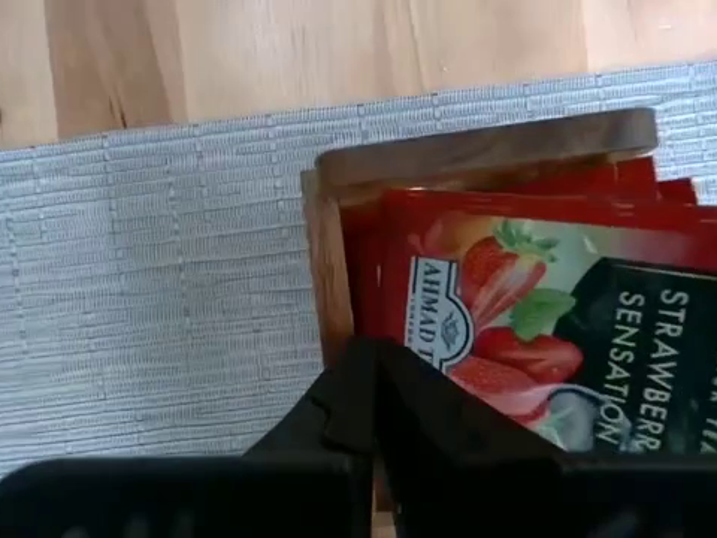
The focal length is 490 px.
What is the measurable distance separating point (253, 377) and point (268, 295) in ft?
0.086

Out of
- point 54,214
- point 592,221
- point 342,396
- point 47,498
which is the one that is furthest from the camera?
point 54,214

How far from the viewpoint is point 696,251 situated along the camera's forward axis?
0.091 m

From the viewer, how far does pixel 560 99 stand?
0.513 feet

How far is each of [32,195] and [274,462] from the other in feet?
0.496

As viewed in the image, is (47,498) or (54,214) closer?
(47,498)

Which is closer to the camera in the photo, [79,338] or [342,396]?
[342,396]

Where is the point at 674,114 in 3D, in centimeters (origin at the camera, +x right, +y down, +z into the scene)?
(10.0, -4.9, 15.8)

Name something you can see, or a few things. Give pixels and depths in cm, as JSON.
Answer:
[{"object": "tray wall", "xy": [332, 254], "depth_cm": 10.5}]

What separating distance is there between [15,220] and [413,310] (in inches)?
5.01

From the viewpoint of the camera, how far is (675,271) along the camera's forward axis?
92 millimetres

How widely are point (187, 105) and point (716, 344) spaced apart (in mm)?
146

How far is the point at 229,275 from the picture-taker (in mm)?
150

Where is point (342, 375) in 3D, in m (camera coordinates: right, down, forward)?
(-0.003, 0.018, 0.082)

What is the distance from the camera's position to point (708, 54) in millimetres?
159

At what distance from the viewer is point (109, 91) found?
14.7cm

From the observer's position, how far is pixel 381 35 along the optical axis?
0.153 meters

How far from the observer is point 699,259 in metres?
0.091
